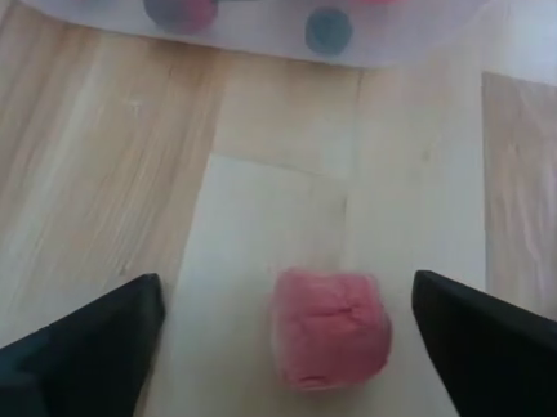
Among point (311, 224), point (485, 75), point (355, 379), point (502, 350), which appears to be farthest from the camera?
point (485, 75)

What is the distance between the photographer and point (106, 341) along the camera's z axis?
0.243 ft

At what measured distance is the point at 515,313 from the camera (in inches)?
3.25

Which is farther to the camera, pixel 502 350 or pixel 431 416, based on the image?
pixel 431 416

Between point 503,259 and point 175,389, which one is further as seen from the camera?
point 503,259

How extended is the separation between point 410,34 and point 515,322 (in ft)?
0.328

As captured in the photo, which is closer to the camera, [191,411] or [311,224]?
[191,411]

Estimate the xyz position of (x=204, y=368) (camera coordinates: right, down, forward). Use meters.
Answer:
(-0.019, 0.041, 0.105)

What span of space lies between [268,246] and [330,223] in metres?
0.020

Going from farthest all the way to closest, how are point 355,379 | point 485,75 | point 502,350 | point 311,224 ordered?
1. point 485,75
2. point 311,224
3. point 355,379
4. point 502,350

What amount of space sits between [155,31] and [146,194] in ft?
0.191

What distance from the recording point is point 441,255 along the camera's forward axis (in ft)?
0.421

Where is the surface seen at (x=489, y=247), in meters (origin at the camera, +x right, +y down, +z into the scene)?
(0.064, 0.012, 0.132)

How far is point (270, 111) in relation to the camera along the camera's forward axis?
137mm

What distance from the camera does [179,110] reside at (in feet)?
0.430

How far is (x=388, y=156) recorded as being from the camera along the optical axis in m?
0.138

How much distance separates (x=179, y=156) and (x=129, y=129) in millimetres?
18

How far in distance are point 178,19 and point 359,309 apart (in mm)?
103

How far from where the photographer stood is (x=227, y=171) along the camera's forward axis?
0.413 ft

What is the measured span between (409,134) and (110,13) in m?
0.106

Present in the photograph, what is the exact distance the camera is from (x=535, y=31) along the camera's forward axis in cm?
17.2

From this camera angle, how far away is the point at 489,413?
81mm

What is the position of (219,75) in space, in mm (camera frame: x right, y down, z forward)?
(-20, -44, 138)
